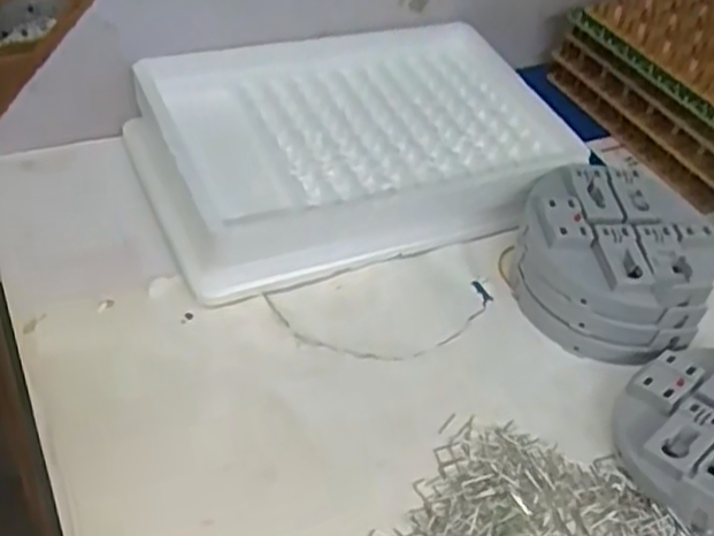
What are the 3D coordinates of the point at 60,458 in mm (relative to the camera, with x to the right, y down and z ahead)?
(-128, 82, 339)

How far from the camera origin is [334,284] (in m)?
0.44

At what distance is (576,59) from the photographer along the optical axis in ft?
1.99

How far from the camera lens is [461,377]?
0.41 metres

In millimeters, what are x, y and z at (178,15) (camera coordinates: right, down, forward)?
(-110, -155, 485)

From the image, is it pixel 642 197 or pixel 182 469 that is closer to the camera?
pixel 182 469

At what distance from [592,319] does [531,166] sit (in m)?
0.10

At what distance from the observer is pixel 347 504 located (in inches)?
13.64

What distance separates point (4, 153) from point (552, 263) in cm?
33.0

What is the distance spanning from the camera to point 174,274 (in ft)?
1.38

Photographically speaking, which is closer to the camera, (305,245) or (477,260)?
(305,245)

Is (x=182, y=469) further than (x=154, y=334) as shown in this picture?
No

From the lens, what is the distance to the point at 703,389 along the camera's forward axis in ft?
1.26

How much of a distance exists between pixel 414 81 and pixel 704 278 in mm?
233

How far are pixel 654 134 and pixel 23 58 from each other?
592 mm

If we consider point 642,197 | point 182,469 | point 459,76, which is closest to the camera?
point 182,469

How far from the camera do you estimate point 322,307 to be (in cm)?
42.9

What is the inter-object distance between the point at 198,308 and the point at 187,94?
170 millimetres

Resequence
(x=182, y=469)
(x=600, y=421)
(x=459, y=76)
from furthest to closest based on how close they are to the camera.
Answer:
(x=459, y=76)
(x=600, y=421)
(x=182, y=469)

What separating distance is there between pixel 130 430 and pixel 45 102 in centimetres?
21.1

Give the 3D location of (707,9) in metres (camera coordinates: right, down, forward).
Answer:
(0.258, -0.190, 0.584)

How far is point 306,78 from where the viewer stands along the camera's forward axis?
0.52 metres

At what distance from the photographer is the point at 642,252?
1.370ft
